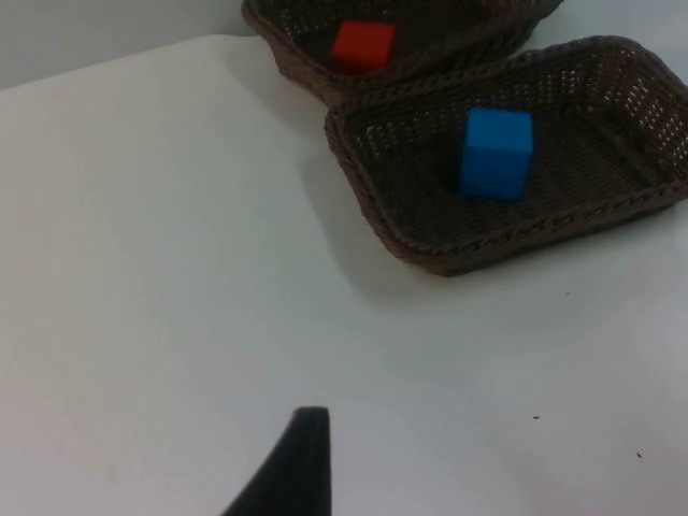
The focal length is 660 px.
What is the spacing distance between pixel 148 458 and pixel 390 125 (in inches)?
12.83

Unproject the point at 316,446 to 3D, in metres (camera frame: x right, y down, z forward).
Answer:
(-0.005, 0.026, 0.097)

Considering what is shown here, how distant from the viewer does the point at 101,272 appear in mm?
523

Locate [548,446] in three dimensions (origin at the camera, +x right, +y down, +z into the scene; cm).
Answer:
(12.6, 11.1, 41.7)

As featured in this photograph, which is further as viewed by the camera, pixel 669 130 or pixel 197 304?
pixel 669 130

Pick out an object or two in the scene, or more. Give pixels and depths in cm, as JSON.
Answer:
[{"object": "red cube", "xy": [361, 45], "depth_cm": 59.4}, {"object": "blue cube", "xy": [497, 153], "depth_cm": 50.3}]

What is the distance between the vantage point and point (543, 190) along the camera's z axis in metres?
0.544

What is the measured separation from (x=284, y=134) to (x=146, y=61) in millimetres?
201

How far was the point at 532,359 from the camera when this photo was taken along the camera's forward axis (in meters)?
0.458

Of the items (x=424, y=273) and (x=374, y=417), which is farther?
(x=424, y=273)

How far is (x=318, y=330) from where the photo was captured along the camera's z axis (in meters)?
0.480

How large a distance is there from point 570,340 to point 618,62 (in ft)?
0.889

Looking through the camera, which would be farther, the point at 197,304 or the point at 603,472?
the point at 197,304

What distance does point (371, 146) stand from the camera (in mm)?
565

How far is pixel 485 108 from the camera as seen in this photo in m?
0.583

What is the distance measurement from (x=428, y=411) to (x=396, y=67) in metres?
0.297

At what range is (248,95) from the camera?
66.8cm

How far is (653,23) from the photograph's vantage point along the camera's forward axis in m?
0.724
